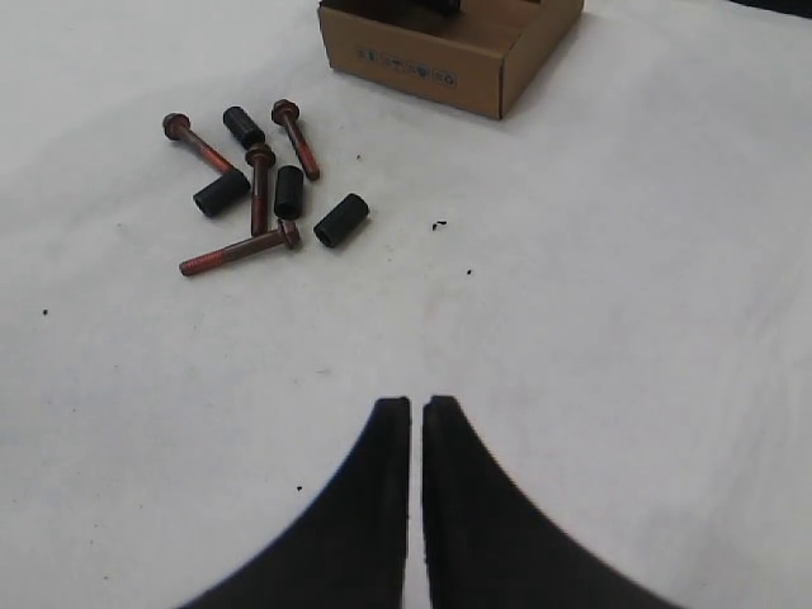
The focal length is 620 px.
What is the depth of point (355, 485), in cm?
8.5
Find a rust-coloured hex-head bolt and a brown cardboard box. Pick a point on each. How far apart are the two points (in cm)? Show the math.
Rust-coloured hex-head bolt: at (286, 111), depth ≈ 43.9 cm
Brown cardboard box: at (472, 60), depth ≈ 40.4 cm
Offset across the image ≈ 13.1 cm
Depth offset = 43.9 - 40.4 = 3.5 cm
Total distance = √(offset across the image² + depth offset²) = √(13.1² + 3.5²) = 13.6 cm
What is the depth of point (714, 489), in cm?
27.4
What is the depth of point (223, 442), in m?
0.309
